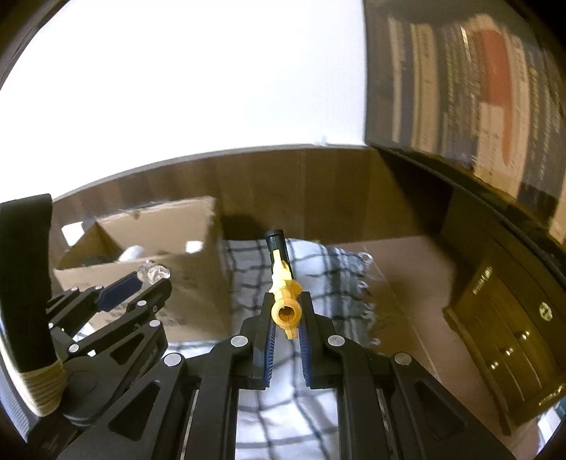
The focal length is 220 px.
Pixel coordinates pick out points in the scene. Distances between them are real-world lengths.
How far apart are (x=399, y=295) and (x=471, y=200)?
0.306m

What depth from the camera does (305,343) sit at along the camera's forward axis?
0.078 meters

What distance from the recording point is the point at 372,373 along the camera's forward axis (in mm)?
60

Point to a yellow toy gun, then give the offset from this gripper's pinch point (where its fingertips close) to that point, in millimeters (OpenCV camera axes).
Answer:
(283, 282), offset (-3, -15, -10)

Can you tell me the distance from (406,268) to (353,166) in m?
0.233

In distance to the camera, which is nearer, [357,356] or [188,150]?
[357,356]

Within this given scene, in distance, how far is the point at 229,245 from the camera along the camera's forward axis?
41.6 cm

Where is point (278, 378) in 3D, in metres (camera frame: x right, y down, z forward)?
(-0.009, 0.160, 0.225)

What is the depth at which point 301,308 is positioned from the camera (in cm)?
10.0

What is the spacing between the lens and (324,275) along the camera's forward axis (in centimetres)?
36.0

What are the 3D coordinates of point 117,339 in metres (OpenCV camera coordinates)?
(-0.091, 0.052, 0.083)

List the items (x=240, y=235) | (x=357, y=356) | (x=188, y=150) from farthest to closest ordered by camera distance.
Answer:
(x=240, y=235), (x=188, y=150), (x=357, y=356)

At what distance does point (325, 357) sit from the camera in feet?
0.232

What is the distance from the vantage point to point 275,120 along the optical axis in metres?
0.350

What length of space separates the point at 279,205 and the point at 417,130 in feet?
0.967

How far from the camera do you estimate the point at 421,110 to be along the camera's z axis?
272 mm

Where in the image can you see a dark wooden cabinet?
[509,340]

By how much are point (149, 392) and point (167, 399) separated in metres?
0.011

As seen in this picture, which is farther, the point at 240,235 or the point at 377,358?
the point at 240,235
